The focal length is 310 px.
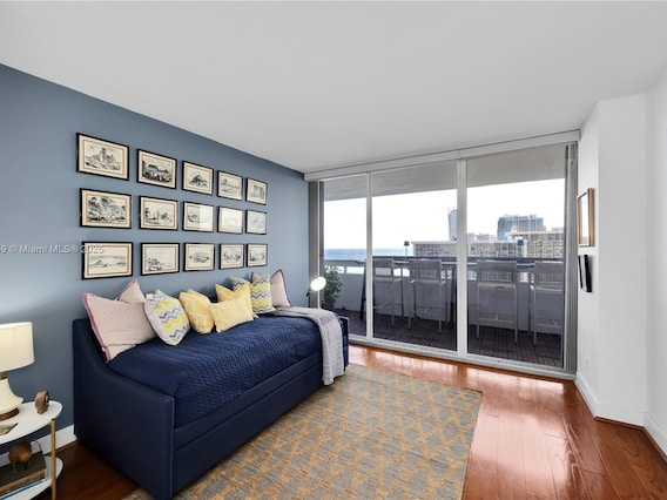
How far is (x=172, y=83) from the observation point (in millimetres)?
2176

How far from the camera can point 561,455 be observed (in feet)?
6.72

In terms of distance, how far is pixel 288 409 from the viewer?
2527mm

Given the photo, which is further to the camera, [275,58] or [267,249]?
[267,249]

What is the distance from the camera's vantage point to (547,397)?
9.37 ft

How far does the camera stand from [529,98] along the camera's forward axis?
2.44 m

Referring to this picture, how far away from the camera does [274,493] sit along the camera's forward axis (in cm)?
172

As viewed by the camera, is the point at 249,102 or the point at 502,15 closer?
the point at 502,15

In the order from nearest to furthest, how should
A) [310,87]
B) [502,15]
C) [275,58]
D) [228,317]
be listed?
1. [502,15]
2. [275,58]
3. [310,87]
4. [228,317]

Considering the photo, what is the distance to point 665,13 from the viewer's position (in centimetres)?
156

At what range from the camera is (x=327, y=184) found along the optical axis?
4.76 metres

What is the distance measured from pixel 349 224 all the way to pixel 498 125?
2.27m

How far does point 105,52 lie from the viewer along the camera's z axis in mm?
1804

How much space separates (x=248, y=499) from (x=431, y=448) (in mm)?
1221

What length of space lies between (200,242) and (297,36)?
221 centimetres

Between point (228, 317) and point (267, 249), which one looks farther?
point (267, 249)

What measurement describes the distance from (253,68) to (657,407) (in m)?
3.64

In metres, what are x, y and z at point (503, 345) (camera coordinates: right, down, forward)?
(2.02, 1.14, 3.68)

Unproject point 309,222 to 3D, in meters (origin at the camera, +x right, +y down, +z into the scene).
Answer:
(-0.39, -0.44, 4.85)

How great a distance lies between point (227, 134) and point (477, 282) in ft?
10.8

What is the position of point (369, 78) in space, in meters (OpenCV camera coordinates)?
(0.25, -1.19, 2.12)

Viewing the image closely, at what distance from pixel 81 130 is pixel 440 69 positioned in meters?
2.63

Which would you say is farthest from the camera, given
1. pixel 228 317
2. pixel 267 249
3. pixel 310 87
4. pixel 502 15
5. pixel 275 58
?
pixel 267 249
